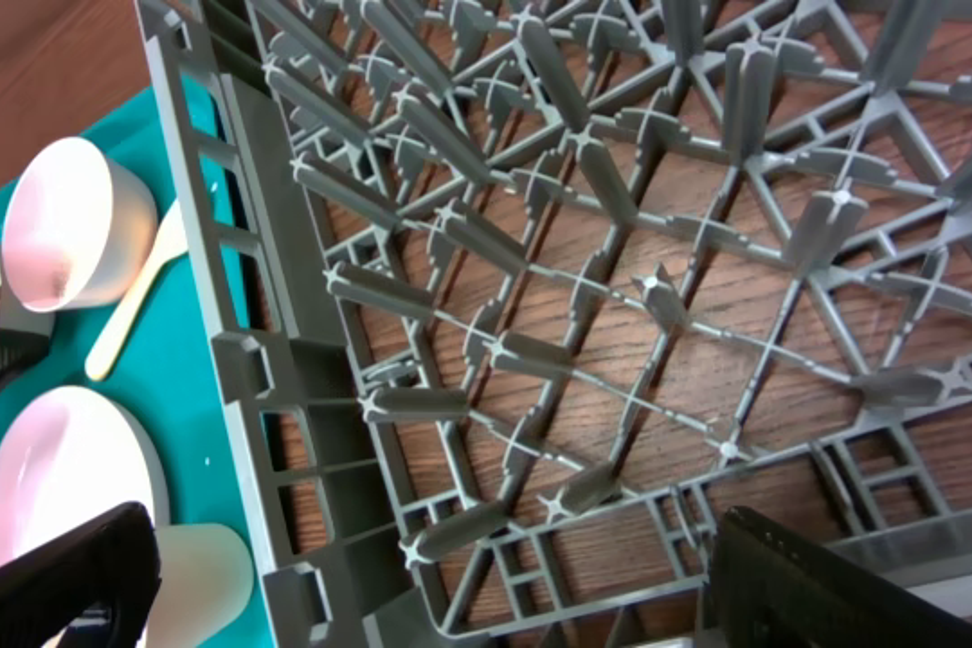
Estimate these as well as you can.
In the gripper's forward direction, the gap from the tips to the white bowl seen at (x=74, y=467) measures 10 inches.
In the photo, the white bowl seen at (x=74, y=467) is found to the left of the gripper.
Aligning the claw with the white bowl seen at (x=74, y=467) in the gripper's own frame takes 10 inches to the left and 8 inches down.
